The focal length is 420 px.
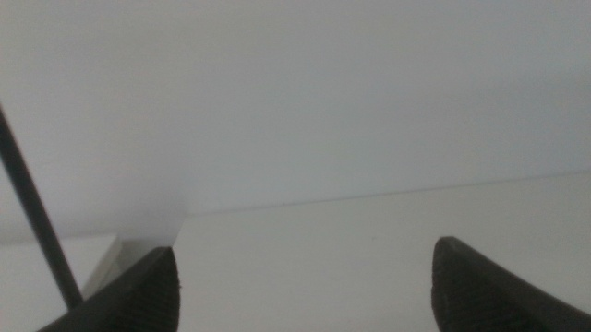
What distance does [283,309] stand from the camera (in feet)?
1.616

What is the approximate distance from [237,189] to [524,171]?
468mm

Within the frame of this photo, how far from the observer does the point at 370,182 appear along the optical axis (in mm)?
690

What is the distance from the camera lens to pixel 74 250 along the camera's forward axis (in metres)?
0.688

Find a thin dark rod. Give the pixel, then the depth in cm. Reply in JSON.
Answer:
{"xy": [38, 221], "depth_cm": 42.1}

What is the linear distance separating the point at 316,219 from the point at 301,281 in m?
0.149

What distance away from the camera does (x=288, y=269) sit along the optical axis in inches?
22.00

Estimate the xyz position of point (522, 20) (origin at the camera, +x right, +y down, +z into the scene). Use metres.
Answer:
(0.307, -0.204, 0.581)

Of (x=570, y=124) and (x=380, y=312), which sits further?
(x=570, y=124)

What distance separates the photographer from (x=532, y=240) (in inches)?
21.42

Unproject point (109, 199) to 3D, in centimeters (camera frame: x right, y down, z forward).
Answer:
(-32.0, 5.3, 70.5)

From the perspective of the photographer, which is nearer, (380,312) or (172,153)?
(380,312)

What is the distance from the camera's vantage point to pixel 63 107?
63.4 centimetres

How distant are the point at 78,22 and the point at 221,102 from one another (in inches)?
8.64

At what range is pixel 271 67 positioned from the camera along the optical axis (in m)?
0.608

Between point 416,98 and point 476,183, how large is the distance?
0.604 ft

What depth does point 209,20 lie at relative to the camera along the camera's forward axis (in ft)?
1.906

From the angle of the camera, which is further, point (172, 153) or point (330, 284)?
point (172, 153)
